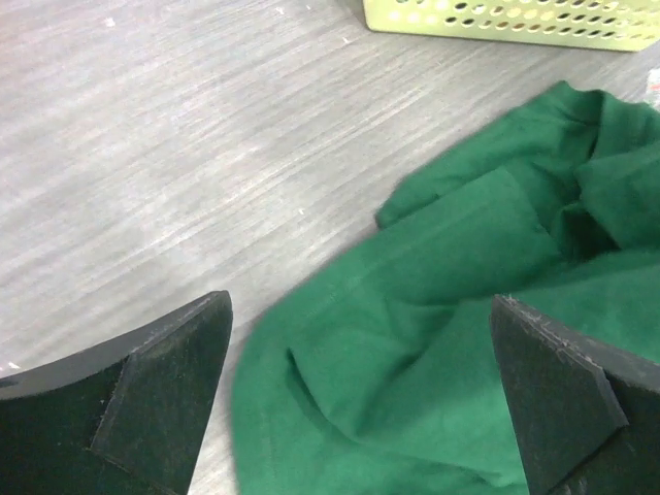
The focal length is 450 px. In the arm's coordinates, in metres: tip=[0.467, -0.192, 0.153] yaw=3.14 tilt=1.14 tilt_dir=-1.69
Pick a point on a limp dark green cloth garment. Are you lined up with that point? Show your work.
Limp dark green cloth garment: at (602, 211)
Going straight down, the gripper lands at: (308, 330)
Offset right in the picture ≈ 0.186 m
Offset up in the picture ≈ 0.076 m
Picture right, in the arm's axes = (cos(yaw), sin(yaw)) = (cos(3.14), sin(3.14)) = (-1.000, 0.002)
Picture up, in the arm's axes = (-sin(yaw), cos(yaw)) = (-0.002, -1.000)
Move = offset right × picture right + offset up × picture up = 0.186 × (-1.000, 0.002) + 0.076 × (-0.002, -1.000) = (-0.186, -0.076) m
Goal = tip + move = (0.467, -0.192) + (-0.186, -0.076) = (0.281, -0.268) m
Distance to move = √((-0.186)² + (-0.076)²) = 0.201 m
Lined up (within 0.02 m)? 0.201 ≥ 0.02, so no
